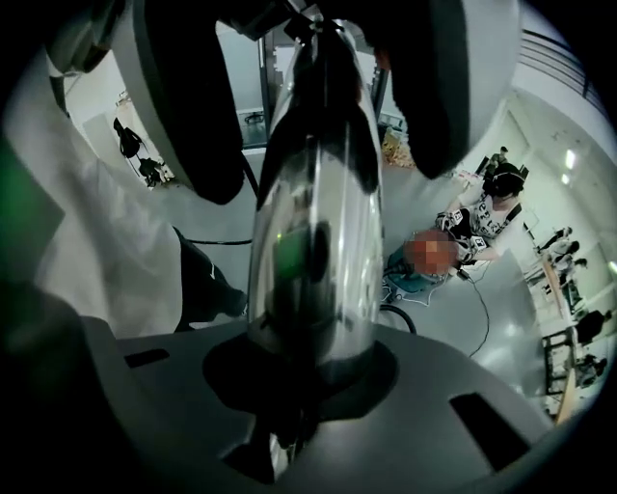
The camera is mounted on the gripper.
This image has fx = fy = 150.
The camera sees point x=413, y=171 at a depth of 208.4 cm.
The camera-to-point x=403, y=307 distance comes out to 85.9 cm.
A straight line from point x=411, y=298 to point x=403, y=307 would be 10.3 cm long.
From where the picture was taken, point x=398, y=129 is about 203.9 cm away.
